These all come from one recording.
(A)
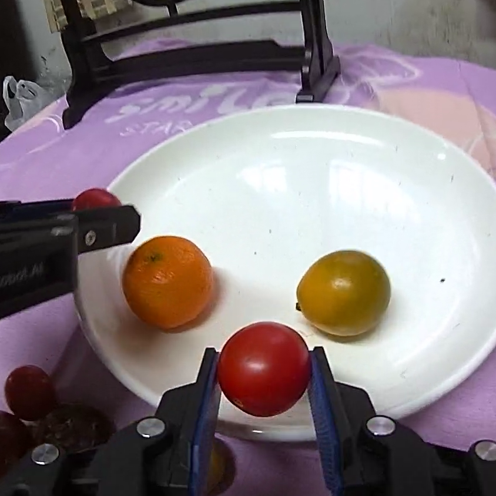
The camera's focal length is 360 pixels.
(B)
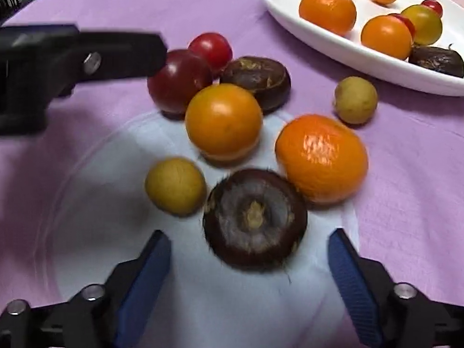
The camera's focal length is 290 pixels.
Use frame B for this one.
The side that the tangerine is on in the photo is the right.
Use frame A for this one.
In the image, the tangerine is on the left.
